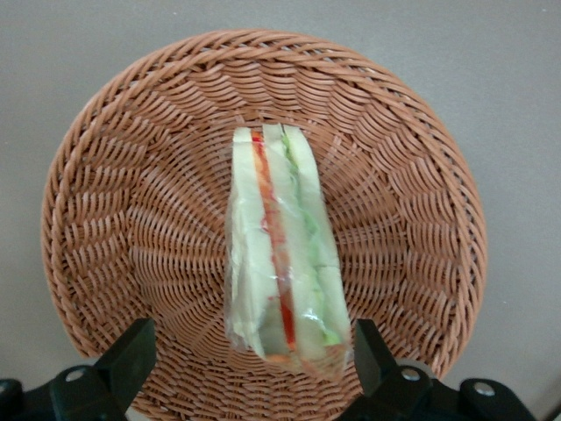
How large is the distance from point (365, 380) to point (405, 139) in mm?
136

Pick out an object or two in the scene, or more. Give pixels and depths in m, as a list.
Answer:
- reddish-brown wicker basket [88,176]: 0.230 m
- sandwich [280,264]: 0.168 m

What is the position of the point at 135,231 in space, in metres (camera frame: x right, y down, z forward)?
(-0.118, 0.013, 0.271)

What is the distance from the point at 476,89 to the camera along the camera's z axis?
23.3 centimetres

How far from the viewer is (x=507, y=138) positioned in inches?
9.35

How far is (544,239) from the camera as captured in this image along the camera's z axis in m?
0.251

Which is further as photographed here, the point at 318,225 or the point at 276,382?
the point at 276,382

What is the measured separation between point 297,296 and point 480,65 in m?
0.200

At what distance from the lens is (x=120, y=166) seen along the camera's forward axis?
24.5 centimetres

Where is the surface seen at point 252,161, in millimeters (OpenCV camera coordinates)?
(-18, -32, 206)

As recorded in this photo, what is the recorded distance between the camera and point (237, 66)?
0.669ft

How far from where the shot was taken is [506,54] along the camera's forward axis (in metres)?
0.226

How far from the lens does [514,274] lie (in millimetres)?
259

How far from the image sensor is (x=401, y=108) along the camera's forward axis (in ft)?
0.617

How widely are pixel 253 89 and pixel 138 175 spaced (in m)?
0.112

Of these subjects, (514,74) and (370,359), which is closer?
(370,359)

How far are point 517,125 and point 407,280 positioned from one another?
0.133m

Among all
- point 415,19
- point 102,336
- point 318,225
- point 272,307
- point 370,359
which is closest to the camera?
point 370,359
